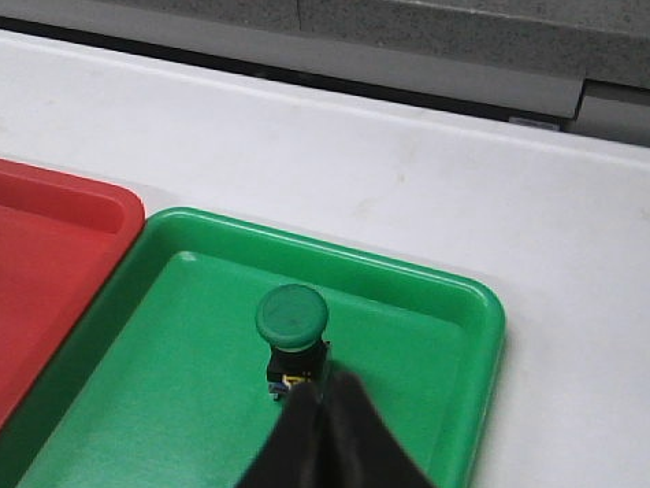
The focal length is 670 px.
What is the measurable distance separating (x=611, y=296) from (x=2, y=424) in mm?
370

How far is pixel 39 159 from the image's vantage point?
55.2 cm

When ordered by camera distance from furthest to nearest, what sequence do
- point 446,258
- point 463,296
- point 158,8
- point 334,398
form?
point 158,8, point 446,258, point 463,296, point 334,398

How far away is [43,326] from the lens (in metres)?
0.441

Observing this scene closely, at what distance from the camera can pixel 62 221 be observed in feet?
1.634

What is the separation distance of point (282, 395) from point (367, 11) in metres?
0.292

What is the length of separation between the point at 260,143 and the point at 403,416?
262mm

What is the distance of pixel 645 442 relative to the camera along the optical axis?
0.375 metres

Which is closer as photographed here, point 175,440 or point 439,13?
point 175,440

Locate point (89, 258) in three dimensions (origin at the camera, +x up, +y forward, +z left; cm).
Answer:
(-1.0, 48.1, 16.8)

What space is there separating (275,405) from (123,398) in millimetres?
92

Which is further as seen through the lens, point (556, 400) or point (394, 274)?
point (394, 274)

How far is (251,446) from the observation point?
0.381 meters

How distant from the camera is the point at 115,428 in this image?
0.391 metres

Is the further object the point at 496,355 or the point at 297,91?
the point at 297,91

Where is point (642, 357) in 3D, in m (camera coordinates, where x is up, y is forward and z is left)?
(-0.068, 0.408, -0.190)

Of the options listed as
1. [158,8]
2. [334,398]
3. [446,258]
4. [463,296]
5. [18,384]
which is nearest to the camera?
[334,398]

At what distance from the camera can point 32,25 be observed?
66.7cm

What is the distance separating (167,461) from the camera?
377 millimetres

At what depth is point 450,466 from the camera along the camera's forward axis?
0.345 metres

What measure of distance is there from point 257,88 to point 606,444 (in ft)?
1.299

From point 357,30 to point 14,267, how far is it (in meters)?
0.310

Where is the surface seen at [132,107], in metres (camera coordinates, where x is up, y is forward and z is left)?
(0.119, 0.591, 0.169)
